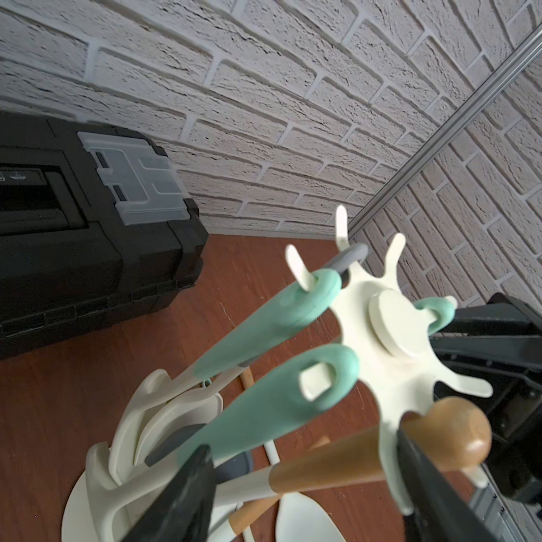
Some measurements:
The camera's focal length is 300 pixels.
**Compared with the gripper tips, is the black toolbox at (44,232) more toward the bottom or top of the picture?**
The black toolbox at (44,232) is closer to the top edge than the gripper tips.

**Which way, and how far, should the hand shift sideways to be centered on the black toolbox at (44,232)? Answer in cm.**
The side-to-side move that centers the gripper on the black toolbox at (44,232) is 24.8 centimetres to the left.

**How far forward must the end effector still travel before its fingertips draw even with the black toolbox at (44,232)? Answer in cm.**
The along-axis distance from the fingertips to the black toolbox at (44,232) works out to 21.3 centimetres.

